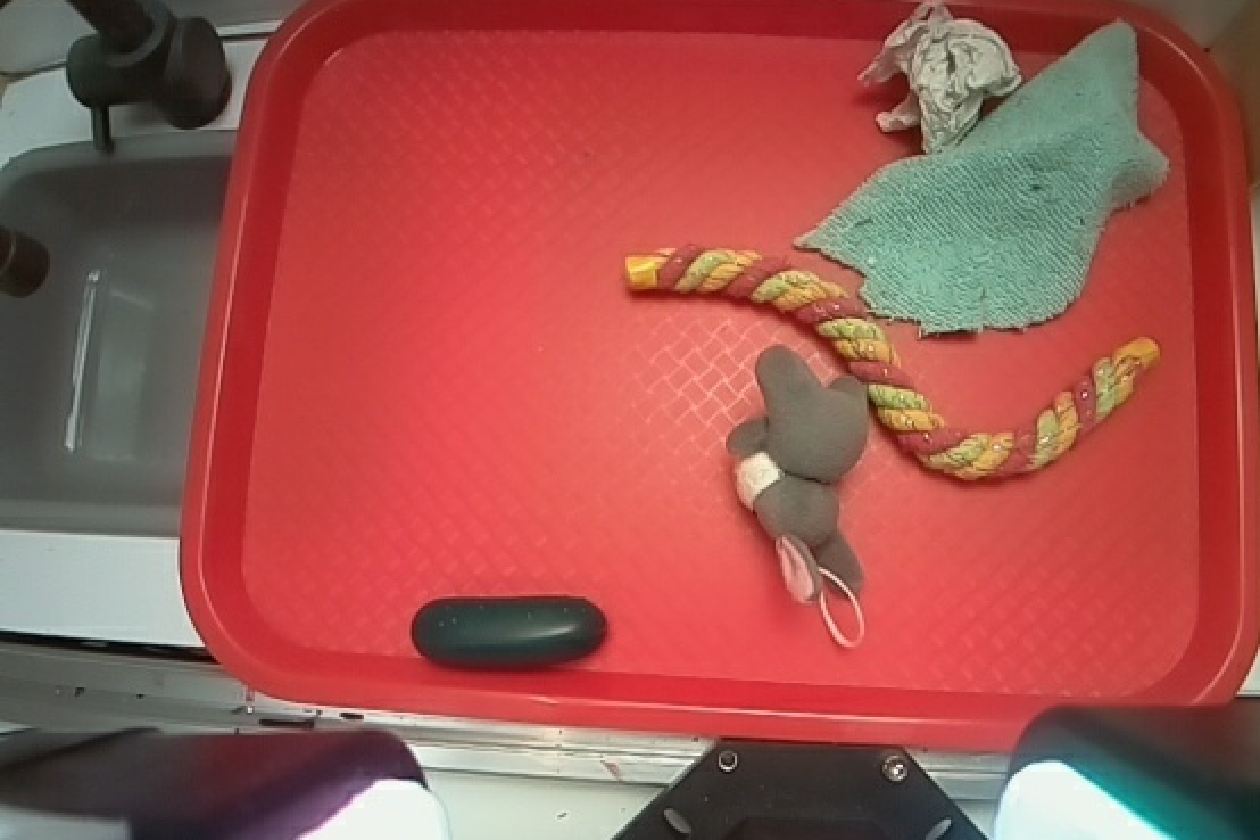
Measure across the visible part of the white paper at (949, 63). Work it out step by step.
Physical span ~ 5.4 cm
Endpoints: (883, 130), (986, 27)
Span in pixels = sqrt((986 - 883)**2 + (130 - 27)**2) = 146 px
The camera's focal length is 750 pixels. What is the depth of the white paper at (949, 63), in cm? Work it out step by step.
Distance = focal length * physical span / span in pixels = 750 * 5.4 / 146 = 27.7 cm
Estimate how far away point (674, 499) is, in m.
0.313
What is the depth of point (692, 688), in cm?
30.0
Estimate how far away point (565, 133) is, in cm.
32.8
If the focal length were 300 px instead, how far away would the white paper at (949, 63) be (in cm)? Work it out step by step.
Distance = focal length * physical span / span in pixels = 300 * 5.4 / 146 = 11.1 cm
